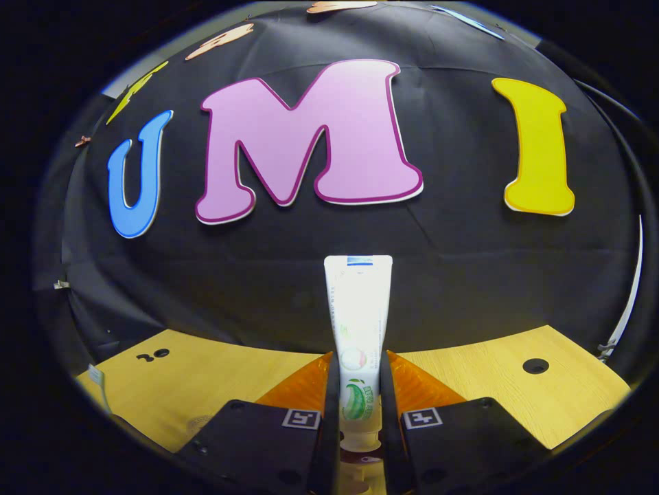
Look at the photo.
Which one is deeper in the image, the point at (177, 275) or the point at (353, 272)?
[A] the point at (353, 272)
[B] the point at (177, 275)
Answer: B
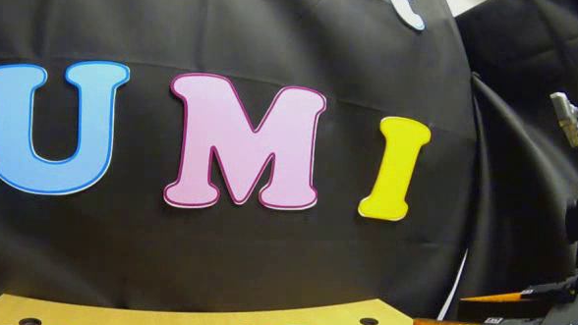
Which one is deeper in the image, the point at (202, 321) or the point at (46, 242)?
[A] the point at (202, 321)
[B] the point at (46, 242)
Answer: A
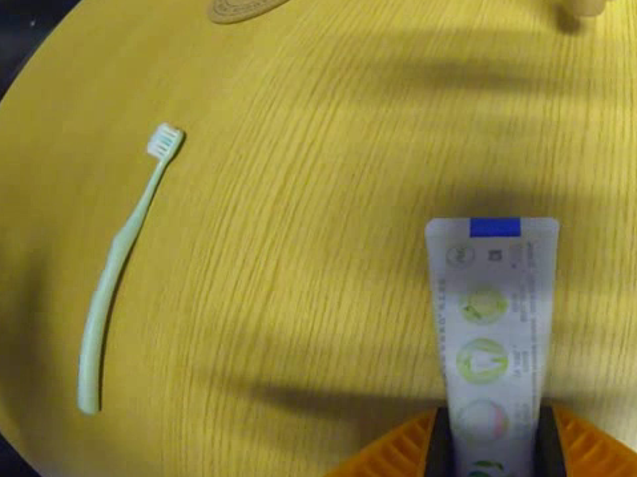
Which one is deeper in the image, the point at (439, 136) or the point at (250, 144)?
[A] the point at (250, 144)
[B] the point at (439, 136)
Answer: A
